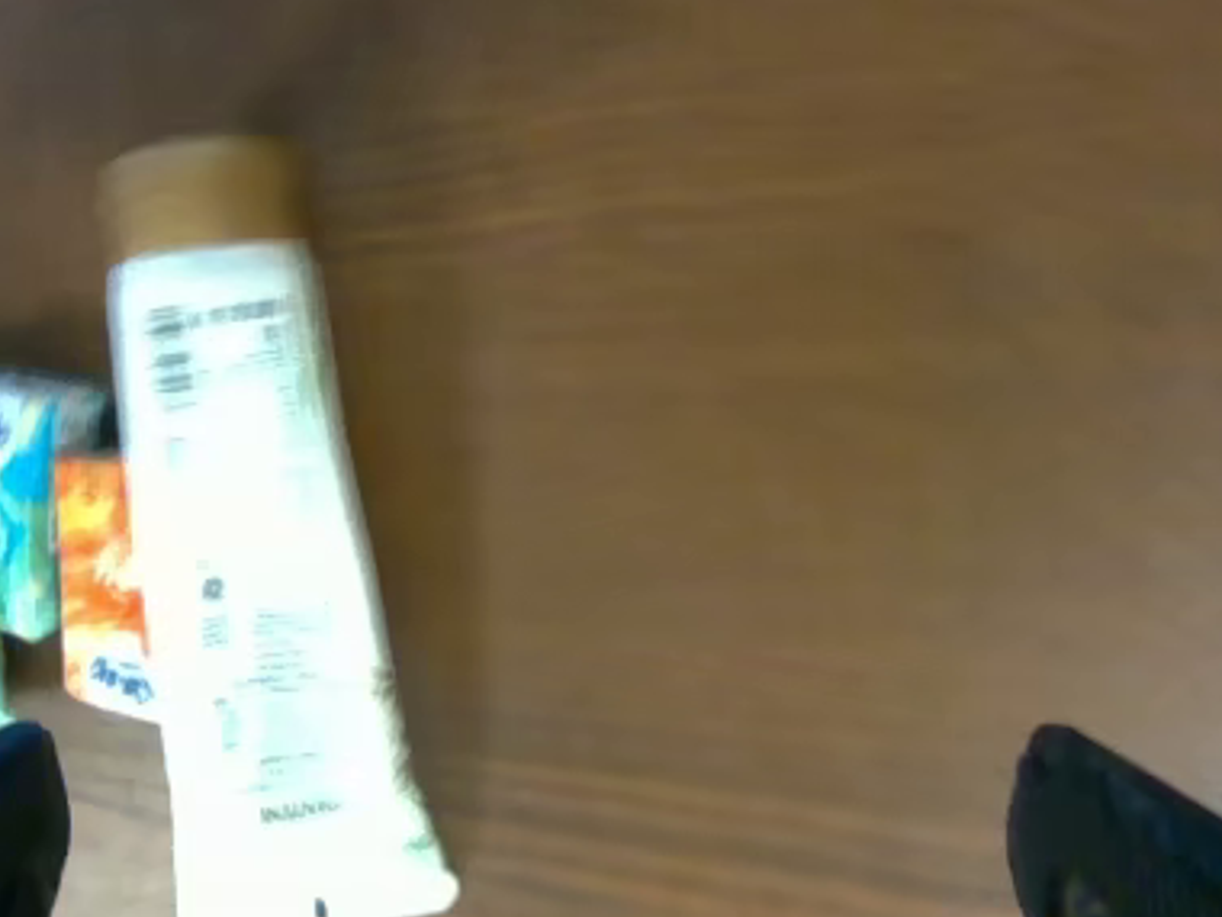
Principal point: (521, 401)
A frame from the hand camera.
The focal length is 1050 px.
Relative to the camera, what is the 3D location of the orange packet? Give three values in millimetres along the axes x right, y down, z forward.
-121, 68, 301
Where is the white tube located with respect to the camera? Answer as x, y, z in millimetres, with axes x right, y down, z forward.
-56, 116, 272
